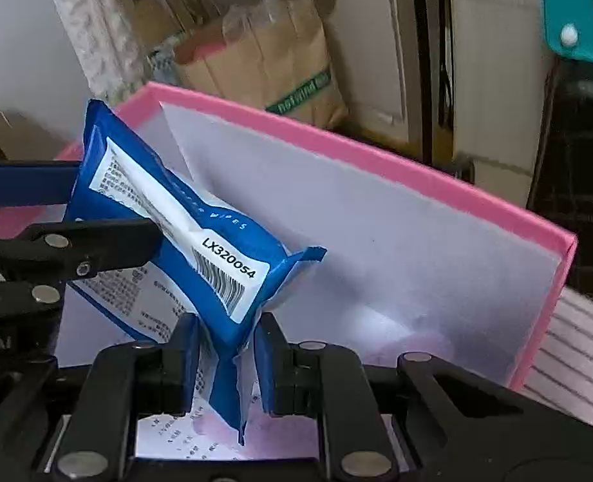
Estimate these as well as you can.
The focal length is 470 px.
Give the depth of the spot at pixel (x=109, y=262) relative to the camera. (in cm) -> 13.8cm
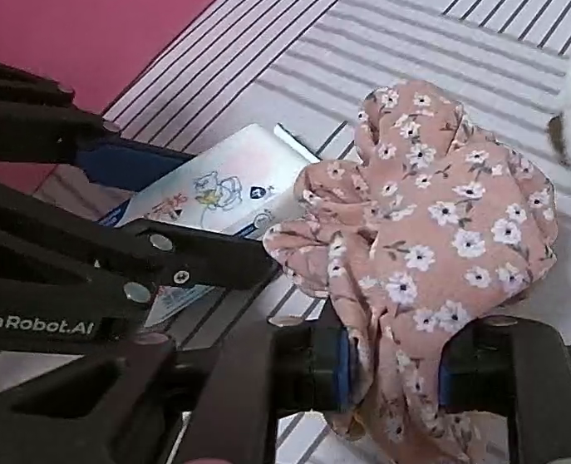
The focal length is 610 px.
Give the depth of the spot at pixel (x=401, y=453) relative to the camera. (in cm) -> 11.8cm
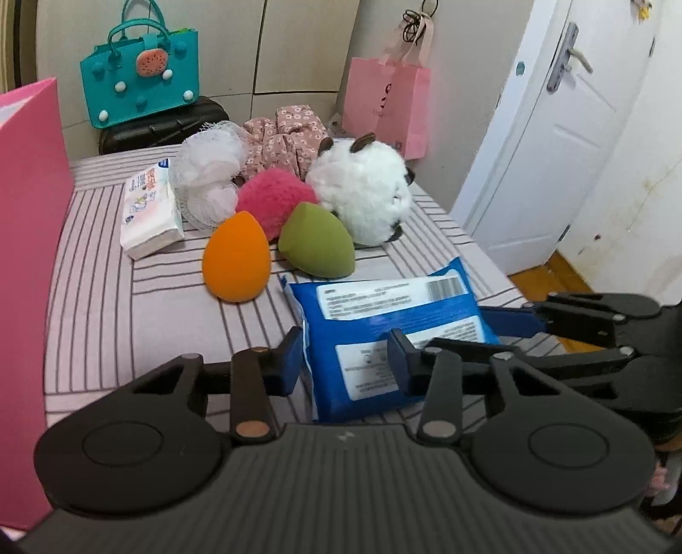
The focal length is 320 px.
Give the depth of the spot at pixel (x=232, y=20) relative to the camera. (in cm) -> 67.6cm
